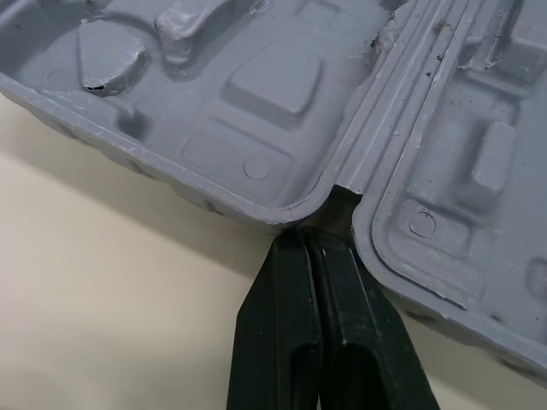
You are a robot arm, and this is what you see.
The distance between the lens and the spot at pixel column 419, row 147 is 3.4 in.
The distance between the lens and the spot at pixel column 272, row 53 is 4.7 in.
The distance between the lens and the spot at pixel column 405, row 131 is 3.5 in.
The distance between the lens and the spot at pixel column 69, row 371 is 3.5 in.
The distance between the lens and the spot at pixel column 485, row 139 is 4.0 in.
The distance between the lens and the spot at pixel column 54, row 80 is 4.0 in.
